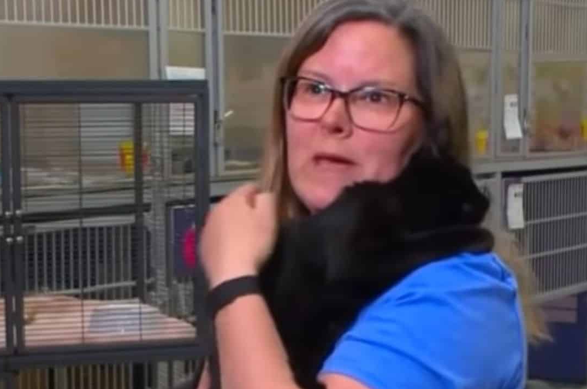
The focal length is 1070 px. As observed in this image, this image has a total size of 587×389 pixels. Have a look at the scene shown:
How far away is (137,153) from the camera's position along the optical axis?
2328mm

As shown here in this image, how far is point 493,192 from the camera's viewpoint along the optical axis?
3693 mm

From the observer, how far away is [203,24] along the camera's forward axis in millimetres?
2901

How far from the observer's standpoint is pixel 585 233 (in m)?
4.60

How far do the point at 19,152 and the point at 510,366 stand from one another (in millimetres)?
1330

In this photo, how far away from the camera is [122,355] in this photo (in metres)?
2.11

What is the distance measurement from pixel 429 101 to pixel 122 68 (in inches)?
68.7

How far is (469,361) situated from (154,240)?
1.48m

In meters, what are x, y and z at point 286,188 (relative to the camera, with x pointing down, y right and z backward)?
(-0.01, -0.01, -1.21)

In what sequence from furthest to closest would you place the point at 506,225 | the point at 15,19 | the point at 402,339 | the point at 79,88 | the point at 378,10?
the point at 506,225, the point at 15,19, the point at 79,88, the point at 378,10, the point at 402,339

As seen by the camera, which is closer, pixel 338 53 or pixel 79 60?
pixel 338 53

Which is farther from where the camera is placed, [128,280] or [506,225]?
[506,225]

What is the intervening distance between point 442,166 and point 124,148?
1.42m

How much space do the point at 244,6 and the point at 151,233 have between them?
92cm

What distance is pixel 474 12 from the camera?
392cm

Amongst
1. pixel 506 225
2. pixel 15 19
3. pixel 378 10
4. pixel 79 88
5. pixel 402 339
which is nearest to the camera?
pixel 402 339

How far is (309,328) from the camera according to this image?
40.7 inches

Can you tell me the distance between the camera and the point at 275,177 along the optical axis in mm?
1229

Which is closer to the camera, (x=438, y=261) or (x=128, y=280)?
(x=438, y=261)

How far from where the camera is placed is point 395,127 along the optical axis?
41.7 inches

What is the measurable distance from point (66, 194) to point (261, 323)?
1418mm

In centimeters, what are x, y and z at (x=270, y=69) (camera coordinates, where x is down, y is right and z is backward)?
(-36, -7, -311)

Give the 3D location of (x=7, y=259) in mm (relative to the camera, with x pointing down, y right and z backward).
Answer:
(126, -552, -2063)
